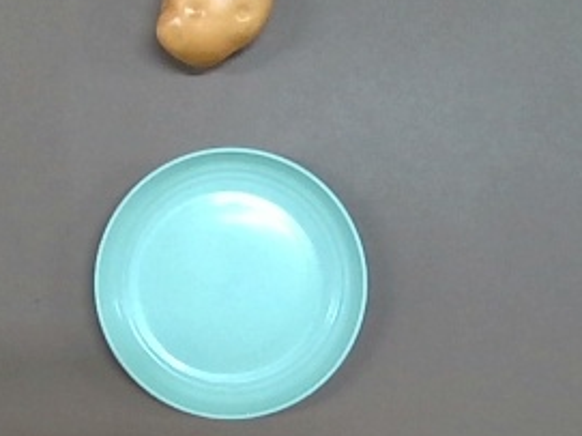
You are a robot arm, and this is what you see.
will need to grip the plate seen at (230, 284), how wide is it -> Somewhere near 19.8 cm.
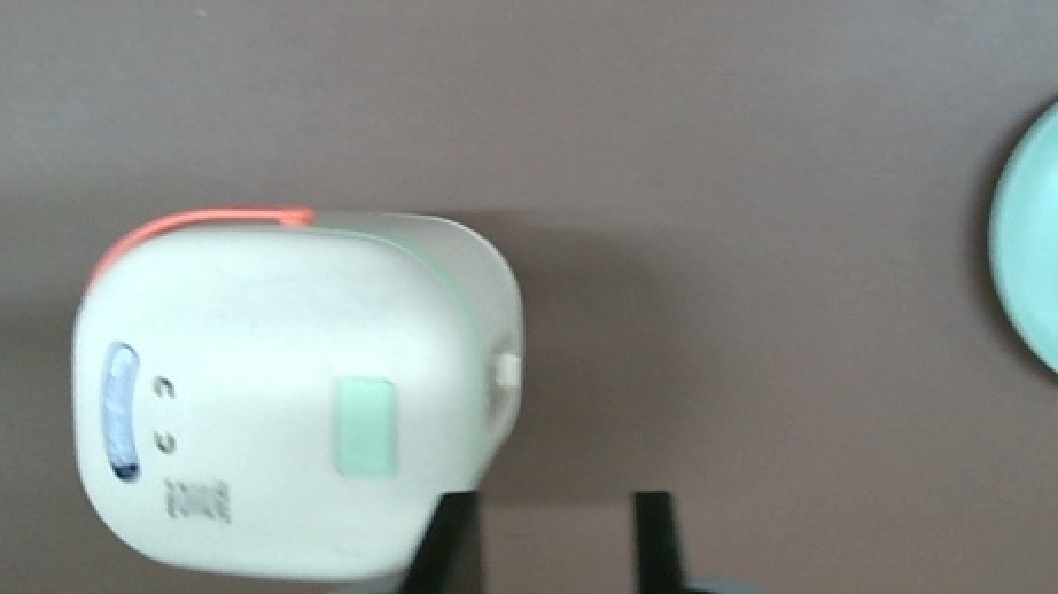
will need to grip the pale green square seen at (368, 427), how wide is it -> Somewhere near 2.7 cm.
